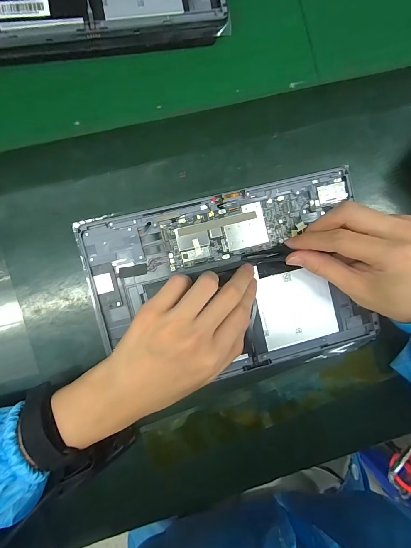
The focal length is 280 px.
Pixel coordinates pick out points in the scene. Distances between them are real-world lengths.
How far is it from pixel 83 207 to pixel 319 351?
26.5 centimetres

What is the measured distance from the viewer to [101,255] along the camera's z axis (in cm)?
24.3

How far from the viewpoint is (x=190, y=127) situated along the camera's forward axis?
27.4 cm

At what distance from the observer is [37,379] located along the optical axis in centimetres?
26.6

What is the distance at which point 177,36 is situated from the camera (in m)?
0.27

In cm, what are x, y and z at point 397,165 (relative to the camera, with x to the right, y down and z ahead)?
(20.6, -11.6, 29.8)

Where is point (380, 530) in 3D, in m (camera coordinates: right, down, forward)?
(0.158, 0.231, 0.251)

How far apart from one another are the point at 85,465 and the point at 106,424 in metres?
0.05

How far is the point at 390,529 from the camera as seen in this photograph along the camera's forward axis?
0.25 metres

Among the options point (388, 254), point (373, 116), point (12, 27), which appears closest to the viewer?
point (388, 254)

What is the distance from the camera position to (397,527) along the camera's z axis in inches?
9.73

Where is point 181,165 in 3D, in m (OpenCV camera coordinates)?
(-0.024, -0.108, 0.277)

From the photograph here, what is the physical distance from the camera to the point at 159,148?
274 millimetres

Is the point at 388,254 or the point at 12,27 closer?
the point at 388,254

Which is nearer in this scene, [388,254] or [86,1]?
[388,254]

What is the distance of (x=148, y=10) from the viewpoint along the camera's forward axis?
260 mm

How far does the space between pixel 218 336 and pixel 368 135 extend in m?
0.27

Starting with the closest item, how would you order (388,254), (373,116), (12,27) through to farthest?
(388,254)
(12,27)
(373,116)

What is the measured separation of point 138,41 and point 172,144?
4.01 inches

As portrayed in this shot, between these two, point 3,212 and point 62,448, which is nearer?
point 62,448

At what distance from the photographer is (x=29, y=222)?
264 mm

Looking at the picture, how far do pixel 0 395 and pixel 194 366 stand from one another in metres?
0.20

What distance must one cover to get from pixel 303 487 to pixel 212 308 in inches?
12.56
